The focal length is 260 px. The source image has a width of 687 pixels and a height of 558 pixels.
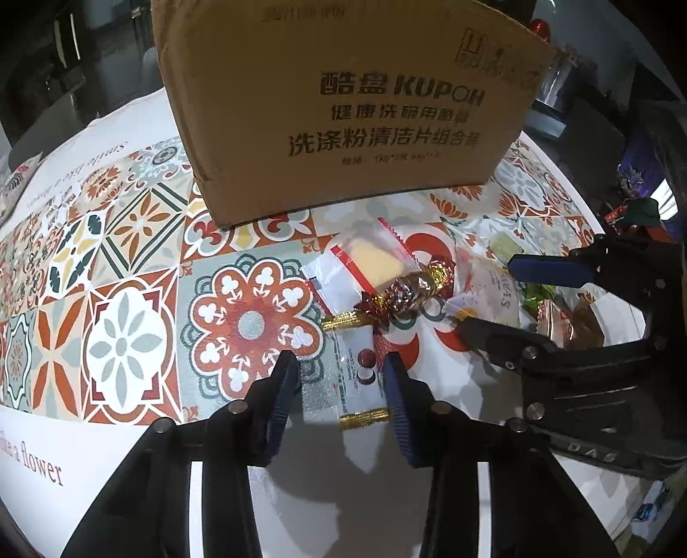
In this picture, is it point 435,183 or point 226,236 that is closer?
point 226,236

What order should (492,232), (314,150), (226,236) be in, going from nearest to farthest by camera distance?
(314,150) → (226,236) → (492,232)

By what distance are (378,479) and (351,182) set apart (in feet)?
0.555

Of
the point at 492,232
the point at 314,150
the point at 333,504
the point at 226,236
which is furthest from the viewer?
the point at 492,232

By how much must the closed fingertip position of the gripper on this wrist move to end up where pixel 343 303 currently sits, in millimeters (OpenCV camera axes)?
(2, -29, 11)

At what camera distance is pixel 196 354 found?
0.401ft

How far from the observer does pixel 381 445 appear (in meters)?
0.111

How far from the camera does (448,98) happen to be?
0.362 ft

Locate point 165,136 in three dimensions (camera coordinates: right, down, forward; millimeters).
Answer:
(-205, -182, 219)

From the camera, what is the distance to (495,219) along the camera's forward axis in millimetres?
185

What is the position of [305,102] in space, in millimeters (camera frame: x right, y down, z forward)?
(-16, -86, 97)

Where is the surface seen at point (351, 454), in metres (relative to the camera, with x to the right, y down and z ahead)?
(0.005, 0.077, 0.108)

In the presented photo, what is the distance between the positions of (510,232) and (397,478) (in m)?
0.195

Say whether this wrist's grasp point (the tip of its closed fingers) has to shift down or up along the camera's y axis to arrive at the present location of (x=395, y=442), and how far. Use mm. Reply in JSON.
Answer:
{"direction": "down", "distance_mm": 38}

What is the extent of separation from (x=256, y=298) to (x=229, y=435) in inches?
3.42

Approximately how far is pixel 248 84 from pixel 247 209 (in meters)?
0.080

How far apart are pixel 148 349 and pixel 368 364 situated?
123 mm

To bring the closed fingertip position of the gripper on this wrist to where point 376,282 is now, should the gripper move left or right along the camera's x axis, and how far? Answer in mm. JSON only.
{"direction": "right", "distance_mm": 19}

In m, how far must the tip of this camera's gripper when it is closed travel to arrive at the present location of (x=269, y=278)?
0.060

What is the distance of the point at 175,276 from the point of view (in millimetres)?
142

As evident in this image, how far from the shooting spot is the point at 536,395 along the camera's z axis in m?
0.072

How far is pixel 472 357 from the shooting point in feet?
0.435

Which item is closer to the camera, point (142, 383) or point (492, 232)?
point (142, 383)

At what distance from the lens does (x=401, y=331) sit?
0.137 meters

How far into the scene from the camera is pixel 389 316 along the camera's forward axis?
0.428ft

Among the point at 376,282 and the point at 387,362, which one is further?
the point at 376,282

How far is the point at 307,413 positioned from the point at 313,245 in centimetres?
9.6
